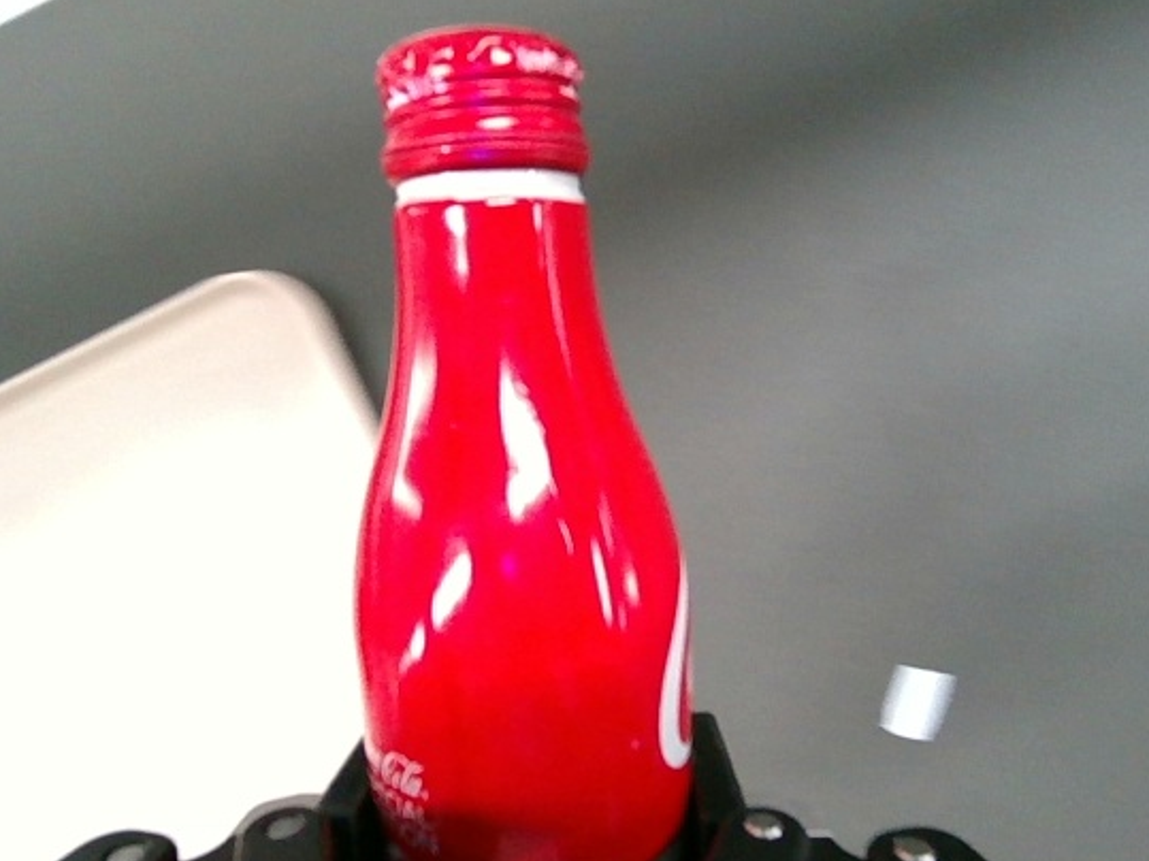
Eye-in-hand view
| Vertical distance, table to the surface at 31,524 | 0 millimetres |
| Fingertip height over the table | 193 millimetres |
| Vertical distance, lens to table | 346 millimetres |
